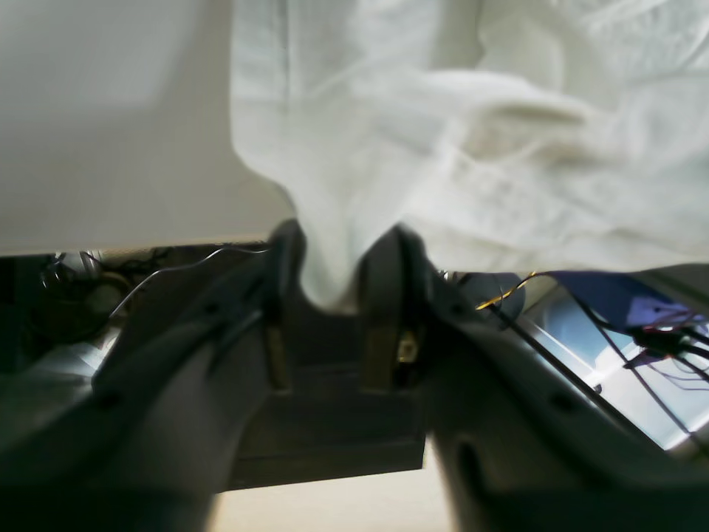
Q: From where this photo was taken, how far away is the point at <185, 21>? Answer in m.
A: 0.130
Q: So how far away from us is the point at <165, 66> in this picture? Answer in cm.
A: 13.4
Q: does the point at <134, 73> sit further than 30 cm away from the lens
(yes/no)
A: no
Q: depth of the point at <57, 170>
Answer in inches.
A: 5.5
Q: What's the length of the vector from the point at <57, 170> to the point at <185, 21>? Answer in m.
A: 0.070
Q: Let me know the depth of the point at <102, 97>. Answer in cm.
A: 13.4
